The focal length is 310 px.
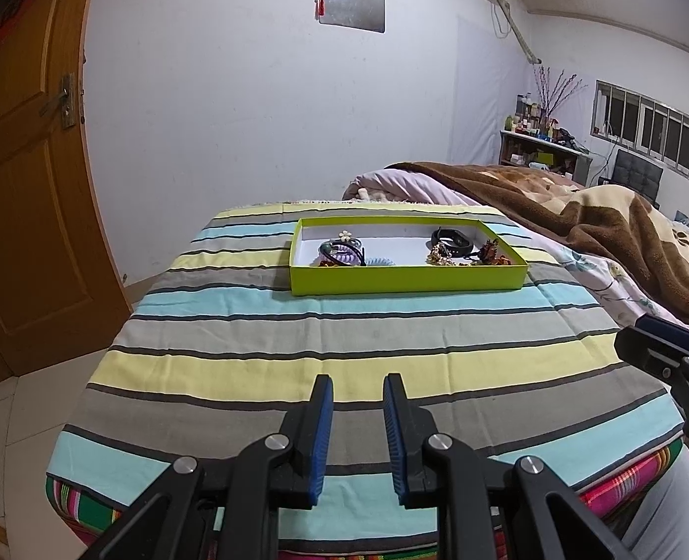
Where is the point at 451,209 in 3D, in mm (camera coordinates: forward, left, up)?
(574, -212, 143)

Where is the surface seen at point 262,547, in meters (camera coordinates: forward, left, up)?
(0.041, 0.017, -0.051)

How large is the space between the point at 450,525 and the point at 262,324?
0.258 meters

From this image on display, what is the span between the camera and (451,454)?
0.067m

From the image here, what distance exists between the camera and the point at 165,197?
3.714 ft

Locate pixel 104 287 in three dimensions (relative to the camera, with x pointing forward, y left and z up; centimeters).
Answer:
(82.5, 84.2, -0.8)

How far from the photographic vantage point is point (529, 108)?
2.035 m

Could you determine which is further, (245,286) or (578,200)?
(578,200)

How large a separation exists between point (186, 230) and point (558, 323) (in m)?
1.392

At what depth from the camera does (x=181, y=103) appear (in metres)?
0.978

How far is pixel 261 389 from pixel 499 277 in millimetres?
281

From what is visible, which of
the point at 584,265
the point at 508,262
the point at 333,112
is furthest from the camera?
the point at 333,112

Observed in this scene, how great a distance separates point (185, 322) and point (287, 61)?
133.8cm

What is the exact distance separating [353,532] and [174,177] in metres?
1.366

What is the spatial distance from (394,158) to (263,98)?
841 millimetres

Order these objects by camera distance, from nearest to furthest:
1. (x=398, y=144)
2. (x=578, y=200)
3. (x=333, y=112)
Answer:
(x=578, y=200)
(x=333, y=112)
(x=398, y=144)

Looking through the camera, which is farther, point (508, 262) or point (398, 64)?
point (398, 64)

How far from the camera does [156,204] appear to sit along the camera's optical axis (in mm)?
1121

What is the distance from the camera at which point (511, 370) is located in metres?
0.226

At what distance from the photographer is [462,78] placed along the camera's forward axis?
1648 millimetres

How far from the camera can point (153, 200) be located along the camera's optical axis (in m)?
1.105

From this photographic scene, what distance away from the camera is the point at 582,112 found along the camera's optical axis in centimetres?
170.3

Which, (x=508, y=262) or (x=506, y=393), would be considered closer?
(x=506, y=393)
